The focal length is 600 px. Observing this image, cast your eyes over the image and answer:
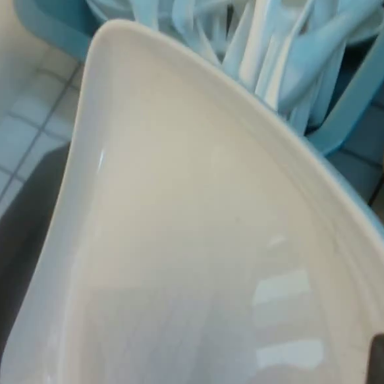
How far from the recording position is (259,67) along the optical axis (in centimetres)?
35.6

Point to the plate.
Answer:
(194, 250)

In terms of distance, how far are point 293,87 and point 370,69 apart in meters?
0.05

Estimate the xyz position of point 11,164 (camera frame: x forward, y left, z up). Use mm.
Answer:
(443, 132, 20)

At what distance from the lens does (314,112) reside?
1.267 ft

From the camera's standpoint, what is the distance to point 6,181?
439mm

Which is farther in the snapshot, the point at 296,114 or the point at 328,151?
the point at 296,114

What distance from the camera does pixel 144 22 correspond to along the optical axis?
372 mm

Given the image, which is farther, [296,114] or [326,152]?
[296,114]

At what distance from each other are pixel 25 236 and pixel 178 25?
0.17 meters

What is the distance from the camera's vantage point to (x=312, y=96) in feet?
1.24

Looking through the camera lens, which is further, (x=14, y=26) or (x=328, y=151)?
(x=14, y=26)

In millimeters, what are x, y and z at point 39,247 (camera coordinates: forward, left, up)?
(399, 101, -37)

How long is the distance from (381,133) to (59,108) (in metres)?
0.23

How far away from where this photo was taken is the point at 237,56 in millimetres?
365

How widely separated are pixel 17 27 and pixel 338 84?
221 mm

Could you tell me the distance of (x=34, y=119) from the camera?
45.1 centimetres

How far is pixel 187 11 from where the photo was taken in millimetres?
387
